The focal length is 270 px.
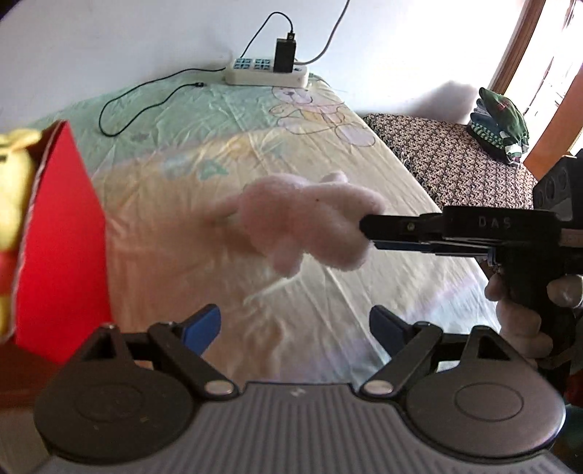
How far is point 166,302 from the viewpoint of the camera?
213 millimetres

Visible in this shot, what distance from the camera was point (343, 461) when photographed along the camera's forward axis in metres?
0.037

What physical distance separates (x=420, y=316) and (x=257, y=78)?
1.611 ft

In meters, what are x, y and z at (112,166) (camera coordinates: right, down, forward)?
(-0.257, -0.104, 0.295)

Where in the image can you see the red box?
(61,233)

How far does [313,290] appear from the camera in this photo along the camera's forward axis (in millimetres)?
244

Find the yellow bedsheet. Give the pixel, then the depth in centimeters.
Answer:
(204, 174), 30.8 centimeters

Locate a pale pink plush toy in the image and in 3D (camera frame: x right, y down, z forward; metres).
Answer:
(302, 225), at (0.002, -0.012, 0.199)

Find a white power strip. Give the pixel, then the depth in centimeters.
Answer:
(265, 72), 45.1 centimeters

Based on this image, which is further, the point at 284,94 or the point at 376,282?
the point at 284,94

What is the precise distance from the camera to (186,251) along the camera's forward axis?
0.804ft

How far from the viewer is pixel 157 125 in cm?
35.9

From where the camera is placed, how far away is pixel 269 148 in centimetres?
35.4

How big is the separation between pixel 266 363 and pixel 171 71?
604 millimetres

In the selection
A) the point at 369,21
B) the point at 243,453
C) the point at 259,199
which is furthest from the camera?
the point at 369,21

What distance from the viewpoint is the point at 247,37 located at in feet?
1.561

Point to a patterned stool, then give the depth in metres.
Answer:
(444, 153), 0.697 metres

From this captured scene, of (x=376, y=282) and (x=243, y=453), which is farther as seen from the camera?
(x=376, y=282)

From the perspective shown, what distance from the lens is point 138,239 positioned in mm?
242

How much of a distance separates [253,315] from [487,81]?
1.285 meters

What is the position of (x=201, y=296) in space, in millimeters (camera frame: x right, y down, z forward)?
(-86, 47, 222)

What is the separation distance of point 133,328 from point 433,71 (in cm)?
103.4
